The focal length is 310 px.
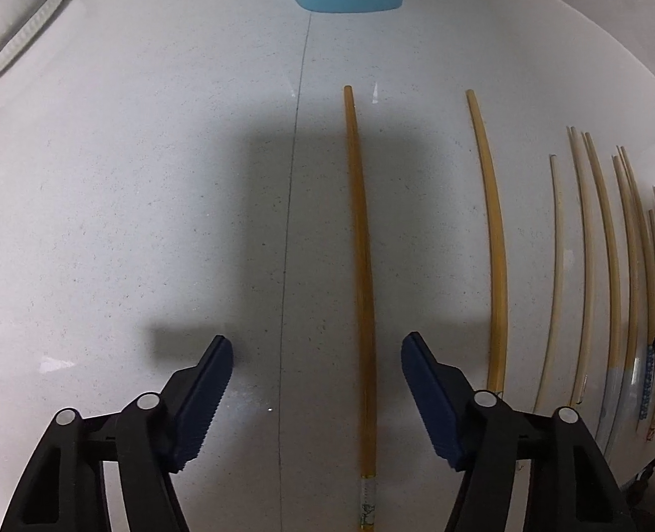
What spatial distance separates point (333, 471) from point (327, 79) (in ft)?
0.537

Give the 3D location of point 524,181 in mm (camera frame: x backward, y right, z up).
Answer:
(-118, 92, 39)

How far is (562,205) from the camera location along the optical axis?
0.118 m

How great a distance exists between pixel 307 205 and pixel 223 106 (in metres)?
0.060

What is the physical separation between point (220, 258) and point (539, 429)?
12.1cm

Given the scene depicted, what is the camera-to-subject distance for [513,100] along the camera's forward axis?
0.411 feet

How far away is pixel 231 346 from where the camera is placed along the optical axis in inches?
4.11

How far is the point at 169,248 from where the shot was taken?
0.357 feet

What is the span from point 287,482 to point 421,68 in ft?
0.638

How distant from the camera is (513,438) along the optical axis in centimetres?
5.6

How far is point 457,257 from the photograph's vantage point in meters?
0.114

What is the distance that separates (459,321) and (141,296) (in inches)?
4.96

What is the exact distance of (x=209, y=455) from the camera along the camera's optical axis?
10.1cm

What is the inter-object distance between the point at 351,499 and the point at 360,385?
5.4 centimetres

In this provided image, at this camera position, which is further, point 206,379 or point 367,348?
point 367,348

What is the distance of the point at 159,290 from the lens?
0.107 metres

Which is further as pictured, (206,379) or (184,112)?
(184,112)

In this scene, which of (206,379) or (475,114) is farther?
(475,114)

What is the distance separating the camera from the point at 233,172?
0.112 m

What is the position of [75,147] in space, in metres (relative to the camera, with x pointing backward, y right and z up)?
(-0.108, -0.126, 0.061)

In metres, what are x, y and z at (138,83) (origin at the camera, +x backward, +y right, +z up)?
(-0.114, -0.095, 0.093)
